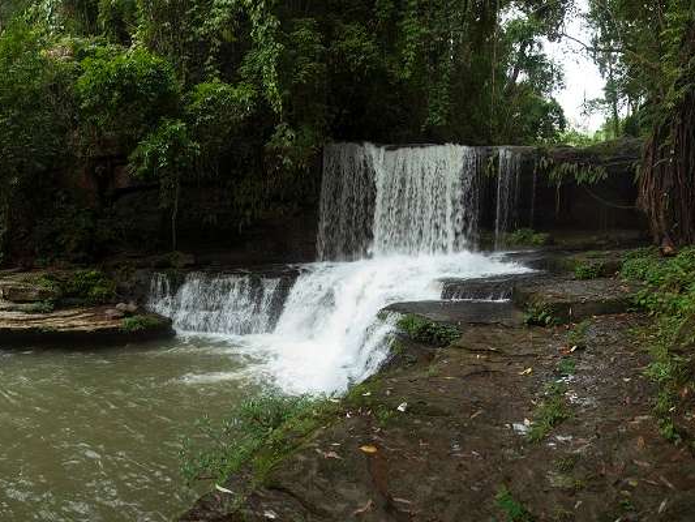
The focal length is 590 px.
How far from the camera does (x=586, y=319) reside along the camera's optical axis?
6526 mm

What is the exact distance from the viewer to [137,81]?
34.9 ft

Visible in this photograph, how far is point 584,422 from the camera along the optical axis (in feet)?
13.4

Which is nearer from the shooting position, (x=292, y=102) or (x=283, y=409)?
(x=283, y=409)

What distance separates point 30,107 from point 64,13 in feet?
15.9

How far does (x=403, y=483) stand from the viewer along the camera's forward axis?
3.48 meters

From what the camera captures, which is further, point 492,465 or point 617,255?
point 617,255

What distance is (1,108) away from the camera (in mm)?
10698

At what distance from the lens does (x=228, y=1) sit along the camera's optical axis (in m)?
11.2

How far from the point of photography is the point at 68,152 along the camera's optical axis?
12.1 metres

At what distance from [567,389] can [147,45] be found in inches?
437

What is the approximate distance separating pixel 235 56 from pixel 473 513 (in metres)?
11.6

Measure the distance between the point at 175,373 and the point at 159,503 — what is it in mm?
3602

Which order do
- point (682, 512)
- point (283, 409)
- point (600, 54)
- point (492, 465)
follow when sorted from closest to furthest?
point (682, 512) → point (492, 465) → point (283, 409) → point (600, 54)

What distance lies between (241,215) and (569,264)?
23.1ft

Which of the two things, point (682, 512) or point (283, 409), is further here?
point (283, 409)

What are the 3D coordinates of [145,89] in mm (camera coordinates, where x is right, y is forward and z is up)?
(-3715, 10653, 3151)

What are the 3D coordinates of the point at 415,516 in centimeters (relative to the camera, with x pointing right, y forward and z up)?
(36, 319, -138)

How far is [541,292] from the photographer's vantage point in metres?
7.36

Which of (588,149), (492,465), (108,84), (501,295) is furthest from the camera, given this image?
(588,149)

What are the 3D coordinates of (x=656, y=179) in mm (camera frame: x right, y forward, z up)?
(4315, 8423, 1140)

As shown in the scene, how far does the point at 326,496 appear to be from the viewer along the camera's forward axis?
10.8ft

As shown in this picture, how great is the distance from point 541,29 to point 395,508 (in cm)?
1199
